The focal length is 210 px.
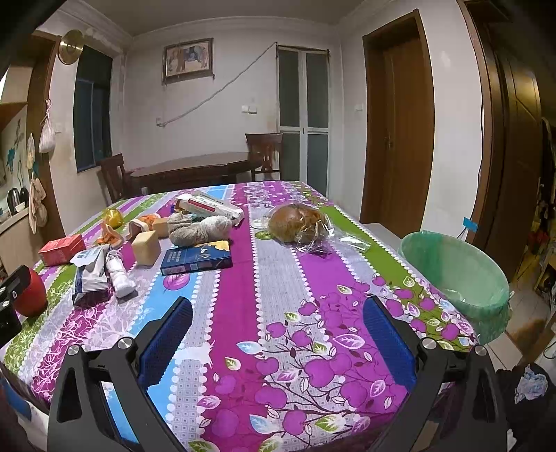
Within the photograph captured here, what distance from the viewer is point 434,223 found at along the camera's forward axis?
1.21 metres

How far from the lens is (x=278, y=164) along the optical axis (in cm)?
238.2

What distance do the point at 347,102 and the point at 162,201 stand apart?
8.004 feet

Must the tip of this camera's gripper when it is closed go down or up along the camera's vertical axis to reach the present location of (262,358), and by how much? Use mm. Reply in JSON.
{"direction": "down", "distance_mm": 59}

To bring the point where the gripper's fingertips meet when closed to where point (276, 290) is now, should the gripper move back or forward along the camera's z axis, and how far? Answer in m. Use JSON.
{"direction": "forward", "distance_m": 0.099}

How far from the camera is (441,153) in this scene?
1.04 metres

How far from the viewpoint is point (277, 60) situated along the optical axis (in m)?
1.87

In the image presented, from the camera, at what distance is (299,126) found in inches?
91.60

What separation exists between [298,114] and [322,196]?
7.037 feet

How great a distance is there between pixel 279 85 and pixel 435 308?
2630mm

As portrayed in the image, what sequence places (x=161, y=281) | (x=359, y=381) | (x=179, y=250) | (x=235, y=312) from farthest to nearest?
(x=179, y=250) → (x=161, y=281) → (x=235, y=312) → (x=359, y=381)

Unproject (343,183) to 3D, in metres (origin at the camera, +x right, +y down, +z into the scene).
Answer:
(0.843, -0.683, 2.563)

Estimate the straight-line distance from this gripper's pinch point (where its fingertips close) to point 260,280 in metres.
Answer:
0.12

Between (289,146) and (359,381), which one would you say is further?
(289,146)

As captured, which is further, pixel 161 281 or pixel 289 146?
pixel 289 146

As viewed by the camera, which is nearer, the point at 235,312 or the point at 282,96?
the point at 235,312

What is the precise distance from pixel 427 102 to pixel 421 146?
16.08 inches

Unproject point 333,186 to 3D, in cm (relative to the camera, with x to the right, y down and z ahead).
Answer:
(73.0, -66.5, 266.6)

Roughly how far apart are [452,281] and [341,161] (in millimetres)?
2419

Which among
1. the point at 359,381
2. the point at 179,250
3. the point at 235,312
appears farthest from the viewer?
the point at 179,250

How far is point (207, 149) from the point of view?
2.18 m

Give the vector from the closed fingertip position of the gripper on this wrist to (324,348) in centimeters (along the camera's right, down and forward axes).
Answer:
(3.8, 5.6, 2.9)

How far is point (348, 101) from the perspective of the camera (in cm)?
206.5

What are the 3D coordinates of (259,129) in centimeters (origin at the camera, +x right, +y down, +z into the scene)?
(-19.7, -121.6, 220.8)

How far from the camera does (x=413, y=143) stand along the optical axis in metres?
1.48

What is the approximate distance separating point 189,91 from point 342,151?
198.3 centimetres

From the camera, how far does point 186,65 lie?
1670mm
